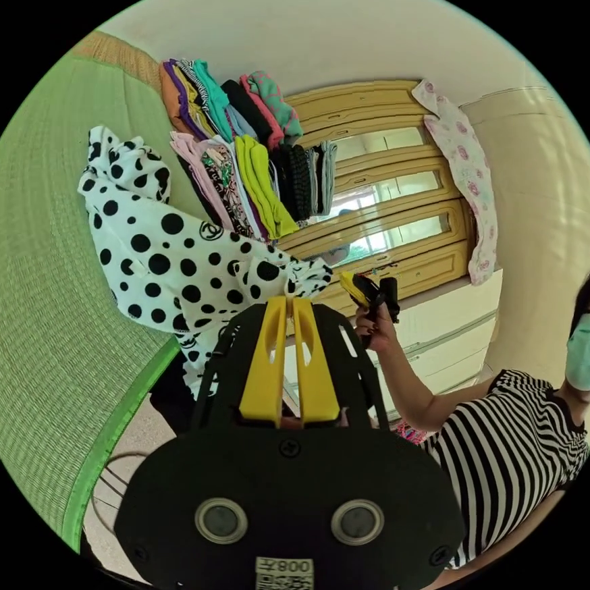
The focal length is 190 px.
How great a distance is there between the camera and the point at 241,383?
69mm

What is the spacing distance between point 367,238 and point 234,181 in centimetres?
118.7

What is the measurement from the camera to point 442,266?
1.42m

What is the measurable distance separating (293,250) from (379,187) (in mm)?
820

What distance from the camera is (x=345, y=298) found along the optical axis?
5.254 feet

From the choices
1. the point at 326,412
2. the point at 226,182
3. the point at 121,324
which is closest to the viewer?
the point at 326,412

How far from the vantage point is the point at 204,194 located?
47.0 cm

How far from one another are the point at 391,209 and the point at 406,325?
3.397 ft

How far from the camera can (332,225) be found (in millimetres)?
1354

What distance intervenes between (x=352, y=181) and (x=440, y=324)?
1.56m

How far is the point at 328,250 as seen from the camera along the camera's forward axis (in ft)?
4.74

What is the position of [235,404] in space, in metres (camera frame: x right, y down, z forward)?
(-0.022, 0.040, 0.061)

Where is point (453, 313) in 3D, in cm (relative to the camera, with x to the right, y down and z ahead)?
(158.8, 16.1, 151.4)

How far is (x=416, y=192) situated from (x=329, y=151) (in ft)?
2.79

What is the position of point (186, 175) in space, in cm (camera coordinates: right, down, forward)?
(-30.1, -34.0, 42.5)

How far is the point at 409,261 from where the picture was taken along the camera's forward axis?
1.43 m

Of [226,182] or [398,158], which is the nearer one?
[226,182]

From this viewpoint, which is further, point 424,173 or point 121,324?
point 424,173

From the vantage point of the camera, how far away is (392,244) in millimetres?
1416

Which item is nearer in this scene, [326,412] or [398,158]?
[326,412]

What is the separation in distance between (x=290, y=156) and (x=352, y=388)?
1057mm

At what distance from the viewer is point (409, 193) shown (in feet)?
3.99

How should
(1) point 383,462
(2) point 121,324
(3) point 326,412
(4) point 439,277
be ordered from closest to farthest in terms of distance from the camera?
(1) point 383,462 → (3) point 326,412 → (2) point 121,324 → (4) point 439,277
